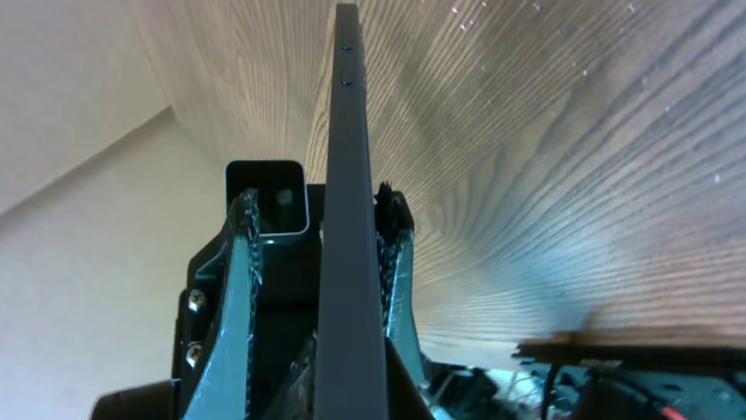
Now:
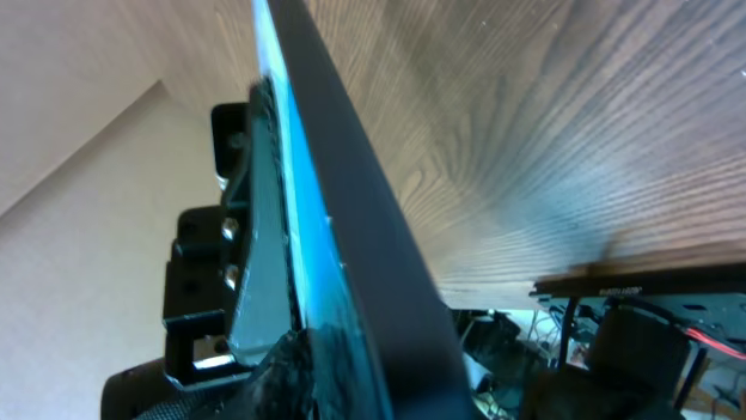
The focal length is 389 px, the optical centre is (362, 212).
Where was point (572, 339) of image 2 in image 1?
[552, 406]
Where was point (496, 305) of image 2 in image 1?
[478, 363]
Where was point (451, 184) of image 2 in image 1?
[444, 240]
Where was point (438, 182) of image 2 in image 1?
[432, 236]
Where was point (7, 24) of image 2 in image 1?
[36, 43]
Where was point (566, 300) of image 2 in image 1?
[547, 366]
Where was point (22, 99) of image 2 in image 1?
[34, 112]
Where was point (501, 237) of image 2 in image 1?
[488, 296]
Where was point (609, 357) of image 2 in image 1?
out of view
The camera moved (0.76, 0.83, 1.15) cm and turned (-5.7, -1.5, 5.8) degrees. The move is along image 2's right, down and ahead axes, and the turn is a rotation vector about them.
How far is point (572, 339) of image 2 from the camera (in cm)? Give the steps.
In image 1: (552, 406)
Lens distortion: small
With the camera's turn undone = (552, 406) rotated by (5.7, 1.5, -5.8) degrees = (573, 342)
Shift in y = 342 - 339 = 3 px, too small to triangulate
Depth ≈ 39.4 cm
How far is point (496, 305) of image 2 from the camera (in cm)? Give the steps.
In image 1: (478, 363)
Lens distortion: small
With the camera's turn undone = (478, 363) rotated by (5.7, 1.5, -5.8) degrees = (498, 309)
Shift in y = 309 - 305 = 4 px, too small to triangulate
Depth ≈ 64.4 cm
